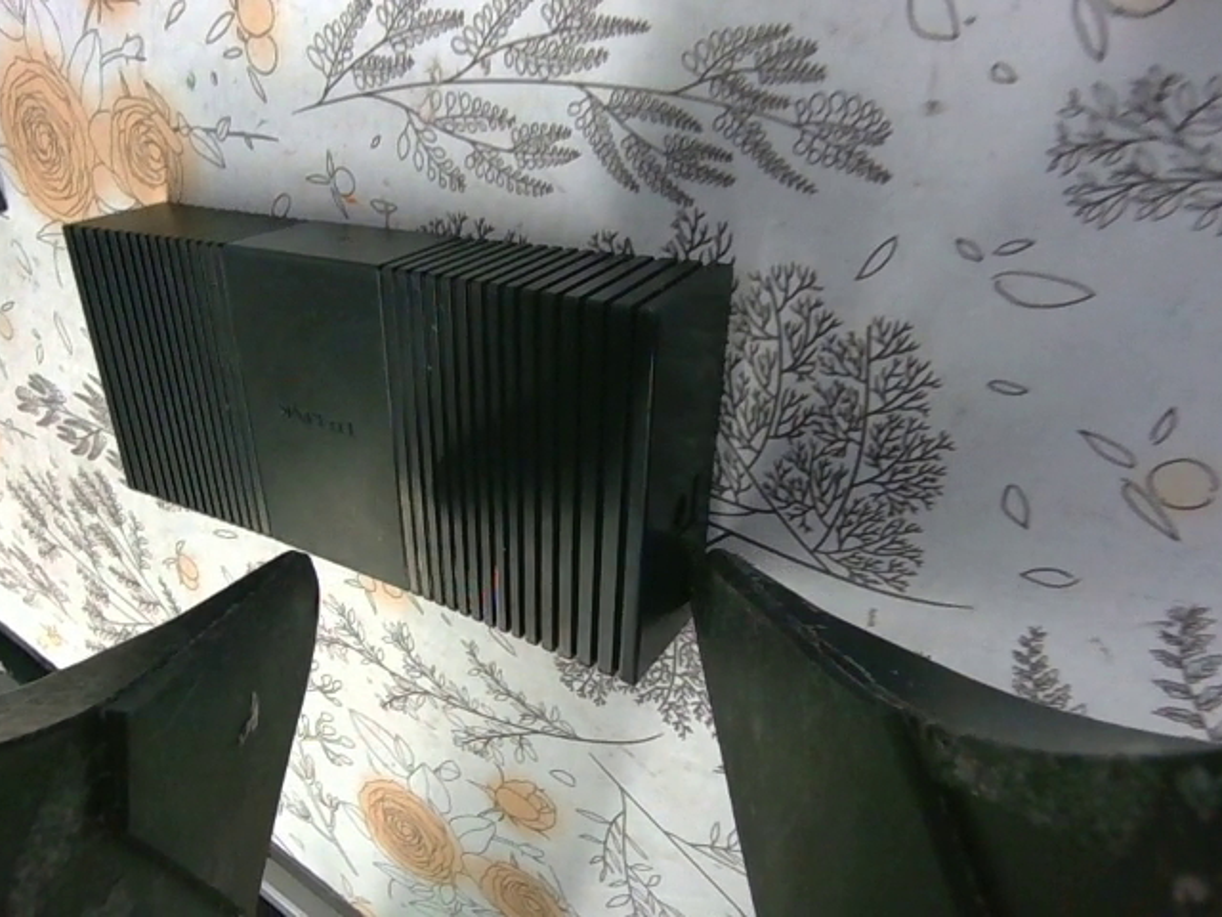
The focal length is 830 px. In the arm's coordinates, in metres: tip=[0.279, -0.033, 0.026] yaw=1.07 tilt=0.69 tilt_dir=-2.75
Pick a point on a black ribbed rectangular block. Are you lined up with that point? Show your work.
Black ribbed rectangular block: pixel (413, 400)
Spot straight below the gripper: (503, 569)
Gap right in the picture ≈ -0.017 m
Gap up in the picture ≈ 0.029 m
Picture right, in the arm's axes = (cos(yaw), sin(yaw)) = (cos(1.07), sin(1.07)) = (0.480, 0.877)
Picture up, in the arm's axes = (-sin(yaw), cos(yaw)) = (-0.877, 0.480)
Move = gap right × picture right + gap up × picture up = -0.017 × (0.480, 0.877) + 0.029 × (-0.877, 0.480) = (-0.034, -0.001) m
New position = tip + move = (0.279, -0.033) + (-0.034, -0.001) = (0.245, -0.034) m
Length of the move = √((-0.034)² + (-0.001)²) = 0.034 m
Lined up (within 0.02 m)? 0.034 ≥ 0.02, so no
